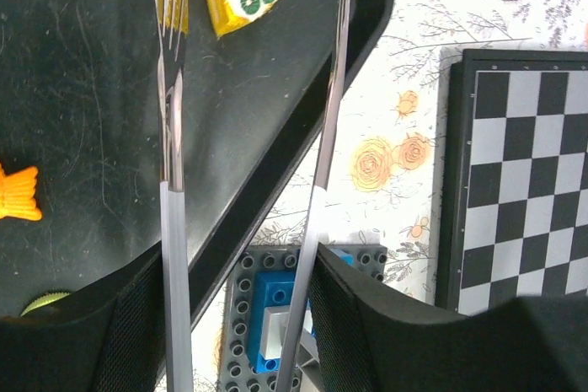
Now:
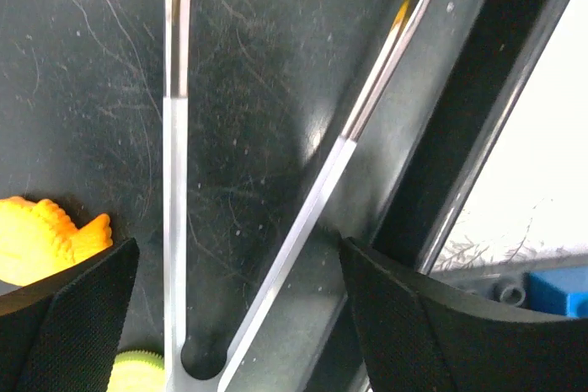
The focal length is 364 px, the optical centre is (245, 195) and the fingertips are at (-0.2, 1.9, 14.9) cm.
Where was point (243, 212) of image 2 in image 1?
[143, 187]
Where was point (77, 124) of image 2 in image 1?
[27, 94]
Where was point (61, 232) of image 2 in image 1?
out of view
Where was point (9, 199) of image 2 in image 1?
out of view
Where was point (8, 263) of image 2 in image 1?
out of view
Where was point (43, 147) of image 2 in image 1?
out of view
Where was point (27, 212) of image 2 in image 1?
out of view
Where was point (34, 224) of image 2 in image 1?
out of view
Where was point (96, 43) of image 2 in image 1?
[61, 42]
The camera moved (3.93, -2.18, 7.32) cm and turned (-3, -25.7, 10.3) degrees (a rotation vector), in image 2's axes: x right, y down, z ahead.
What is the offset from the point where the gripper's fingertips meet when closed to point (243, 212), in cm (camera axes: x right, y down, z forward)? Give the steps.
Match in image 1: (143, 187)
Lens distortion: small
With the camera's turn undone = (143, 187) rotated by (3, 25.7, -10.3) degrees = (307, 171)
Shift in x = 307 - 243 = 64 px
Pixels from centre = 307 - 245 = 62 px
Depth = (focal length · move right - pixels from centre · move ahead) / shift = (364 · 3.93 - 62 · 7.32) / 64 = (1430.52 - 453.84) / 64 = 976.68 / 64 = 15.3 cm
Right of the camera = (x - centre x) · depth / focal length = (243 - 245) · 15.3 / 364 = -0.1 cm
Down from the camera = (y - centre y) · depth / focal length = (212 - 195) · 15.3 / 364 = 0.7 cm
From the fingertips = (right, down, depth) - fingertips = (-0.1, 0.7, 15.3) - (-0.2, 1.9, 14.9) = (0.1, -1.2, 0.4) cm
If I closed now, would that point be between the fingertips? maybe
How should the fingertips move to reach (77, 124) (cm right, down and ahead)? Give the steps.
Match in image 1: (27, 94)
Lens distortion: small
With the camera's turn undone = (27, 94) rotated by (3, 25.7, -10.3) degrees = (196, 111)
Shift in x = 196 - 77 = 119 px
Pixels from centre = 196 - 245 = -49 px
Depth = (focal length · move right - pixels from centre · move ahead) / shift = (364 · 3.93 - (-49) · 7.32) / 119 = (1430.52 - (-358.68)) / 119 = 1789.2 / 119 = 15.0 cm
Right of the camera = (x - centre x) · depth / focal length = (77 - 245) · 15.0 / 364 = -6.9 cm
Down from the camera = (y - centre y) · depth / focal length = (124 - 195) · 15.0 / 364 = -2.9 cm
From the fingertips = (right, down, depth) - fingertips = (-6.9, -2.9, 15.0) - (-0.2, 1.9, 14.9) = (-6.7, -4.8, 0.1) cm
If I closed now, would that point be between the fingertips? no
